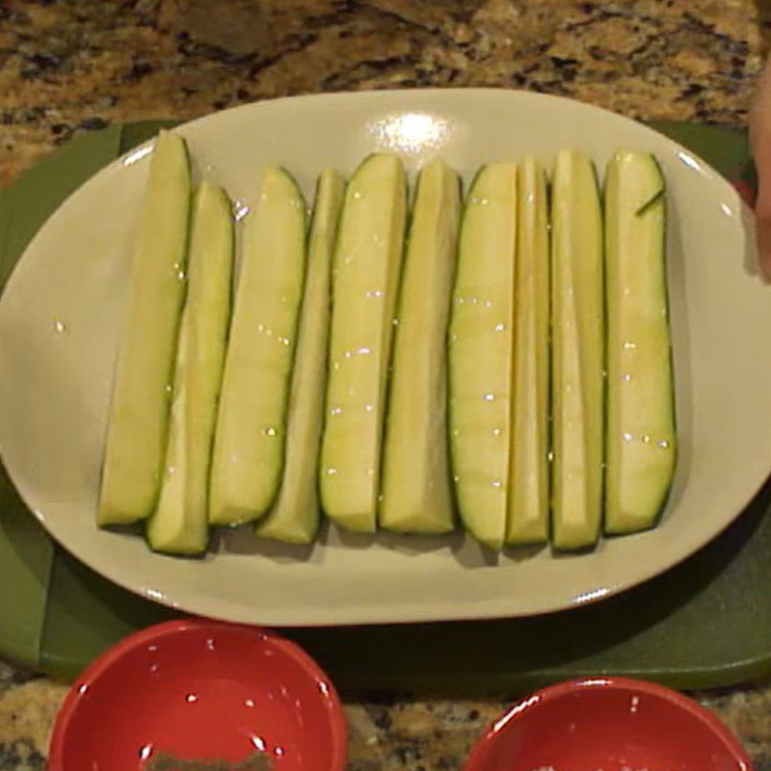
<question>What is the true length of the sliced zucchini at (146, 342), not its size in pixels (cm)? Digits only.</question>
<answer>17.0</answer>
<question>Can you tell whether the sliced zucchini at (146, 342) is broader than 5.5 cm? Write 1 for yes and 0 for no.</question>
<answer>0</answer>
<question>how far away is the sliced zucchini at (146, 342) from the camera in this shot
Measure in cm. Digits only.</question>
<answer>86.1</answer>
